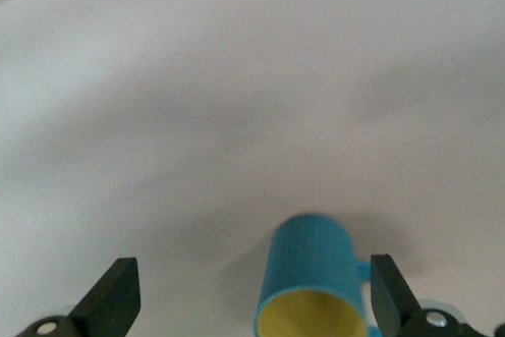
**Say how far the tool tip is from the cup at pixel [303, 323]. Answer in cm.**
The distance from the fingertips to the cup at pixel [303, 323] is 18.2 cm.

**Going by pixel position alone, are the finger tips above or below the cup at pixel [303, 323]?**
The finger tips appear above the cup at pixel [303, 323] in the picture.

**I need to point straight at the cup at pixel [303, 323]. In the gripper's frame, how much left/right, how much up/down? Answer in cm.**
The sideways and vertical offset from the gripper's axis to the cup at pixel [303, 323] is 2.9 cm to the right and 12.0 cm down.

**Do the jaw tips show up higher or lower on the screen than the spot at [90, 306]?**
The jaw tips are higher in the picture.

